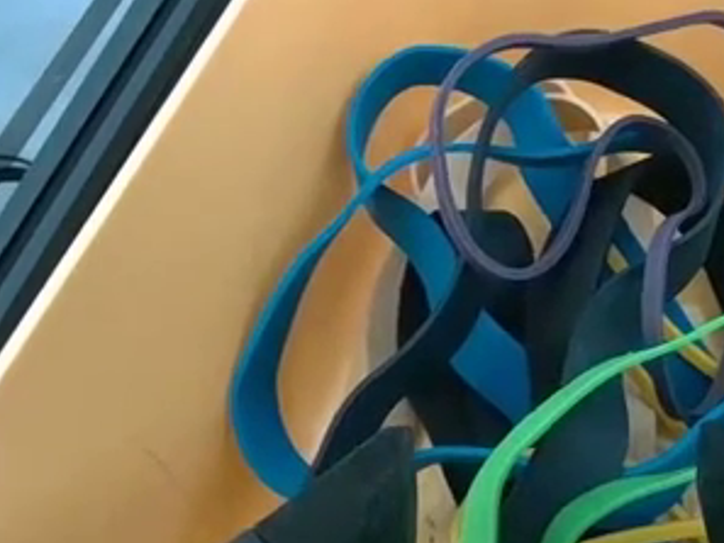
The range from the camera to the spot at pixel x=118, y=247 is 147 millimeters.
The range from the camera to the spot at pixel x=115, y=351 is 150 millimeters.
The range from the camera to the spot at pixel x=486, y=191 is 182 millimeters.
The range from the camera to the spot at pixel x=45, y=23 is 1808 millimeters.
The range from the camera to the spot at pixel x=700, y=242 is 143 millimeters.
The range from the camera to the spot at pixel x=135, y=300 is 152 millimeters.
